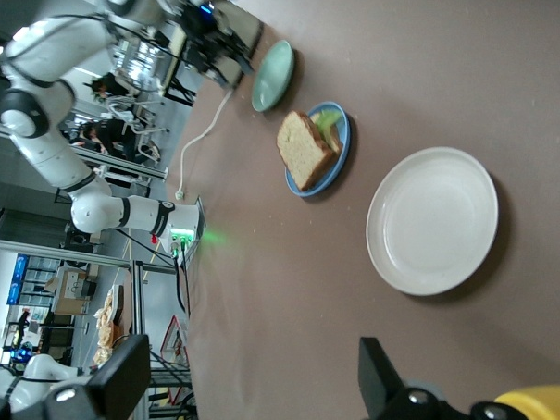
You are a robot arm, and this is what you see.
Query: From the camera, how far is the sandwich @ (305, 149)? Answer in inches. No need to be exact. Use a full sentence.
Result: The sandwich @ (305, 149) lies at roughly 29 in from the camera.
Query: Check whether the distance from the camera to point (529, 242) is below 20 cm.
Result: nope
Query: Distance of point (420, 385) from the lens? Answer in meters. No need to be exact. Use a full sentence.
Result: Point (420, 385) sits 0.45 m from the camera.
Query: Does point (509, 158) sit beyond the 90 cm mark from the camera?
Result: nope
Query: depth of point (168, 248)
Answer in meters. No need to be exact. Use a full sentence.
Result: Seen from the camera, point (168, 248) lies at a depth of 1.27 m.
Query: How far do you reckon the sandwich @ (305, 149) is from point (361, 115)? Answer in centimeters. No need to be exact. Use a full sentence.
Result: distance from the sandwich @ (305, 149) to point (361, 115) is roughly 13 cm
